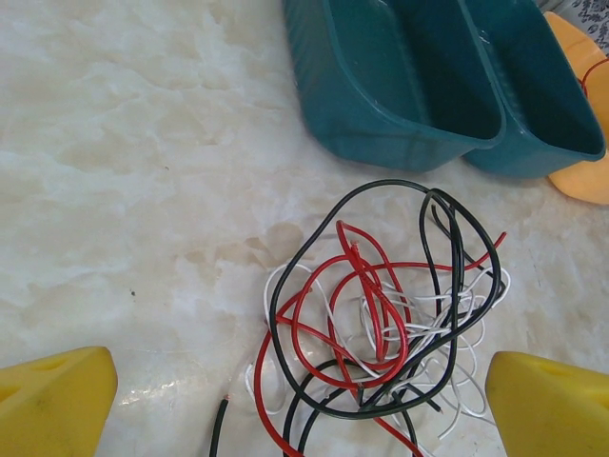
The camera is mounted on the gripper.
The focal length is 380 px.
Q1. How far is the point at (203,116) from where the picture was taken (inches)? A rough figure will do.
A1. 9in

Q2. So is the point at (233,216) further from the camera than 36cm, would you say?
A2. no

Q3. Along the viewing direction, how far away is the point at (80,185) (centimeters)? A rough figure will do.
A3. 19cm

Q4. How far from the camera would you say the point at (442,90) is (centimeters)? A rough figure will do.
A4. 34cm

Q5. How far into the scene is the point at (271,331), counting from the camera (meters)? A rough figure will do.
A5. 0.20m

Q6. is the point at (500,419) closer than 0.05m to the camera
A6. no

